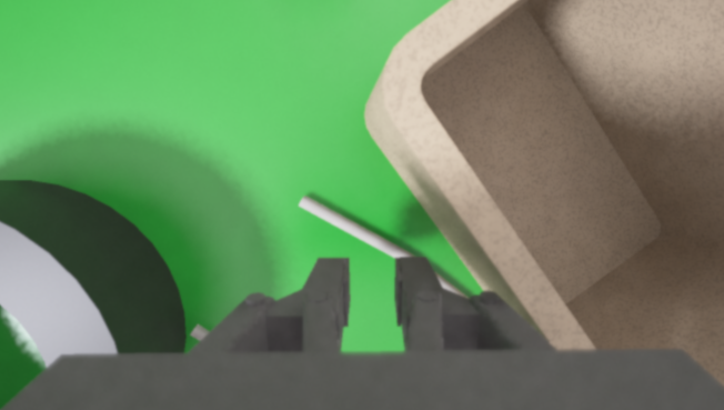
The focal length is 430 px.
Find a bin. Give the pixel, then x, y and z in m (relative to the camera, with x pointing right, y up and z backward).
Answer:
[630,157], at (0.102, 0.018, -0.161)

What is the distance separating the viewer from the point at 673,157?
14.0cm

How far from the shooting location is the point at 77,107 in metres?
0.160

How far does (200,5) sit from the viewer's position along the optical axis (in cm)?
15.7

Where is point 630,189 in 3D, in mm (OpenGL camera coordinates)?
(107, 6, -169)

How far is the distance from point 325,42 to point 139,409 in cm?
13.8

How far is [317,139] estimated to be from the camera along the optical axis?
16.5 centimetres

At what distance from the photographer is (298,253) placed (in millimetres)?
170

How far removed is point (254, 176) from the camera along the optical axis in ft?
0.542

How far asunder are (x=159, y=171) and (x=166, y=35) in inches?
1.93

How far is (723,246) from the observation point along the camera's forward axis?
0.143 m

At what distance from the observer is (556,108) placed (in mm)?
164

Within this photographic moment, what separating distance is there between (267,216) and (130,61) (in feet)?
0.240

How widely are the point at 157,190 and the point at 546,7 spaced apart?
15.5 centimetres

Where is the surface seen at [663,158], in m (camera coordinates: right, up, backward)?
(0.102, 0.016, -0.144)
